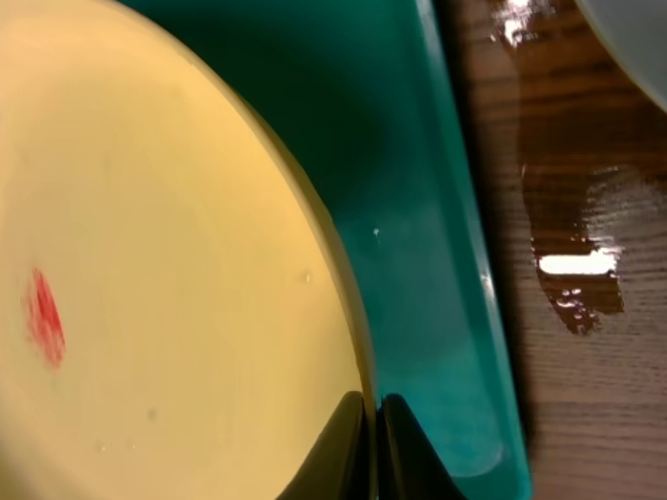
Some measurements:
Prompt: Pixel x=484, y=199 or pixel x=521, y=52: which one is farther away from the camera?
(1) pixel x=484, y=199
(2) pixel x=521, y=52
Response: 1

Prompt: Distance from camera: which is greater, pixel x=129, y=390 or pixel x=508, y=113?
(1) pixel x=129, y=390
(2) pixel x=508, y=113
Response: 1

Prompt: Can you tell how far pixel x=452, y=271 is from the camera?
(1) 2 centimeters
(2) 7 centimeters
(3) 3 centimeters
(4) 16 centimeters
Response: 4

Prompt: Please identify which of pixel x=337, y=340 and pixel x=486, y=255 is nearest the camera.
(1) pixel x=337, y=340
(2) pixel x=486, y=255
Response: 1

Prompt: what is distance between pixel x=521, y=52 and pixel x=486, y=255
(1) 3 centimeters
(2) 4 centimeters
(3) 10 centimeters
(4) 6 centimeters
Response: 4

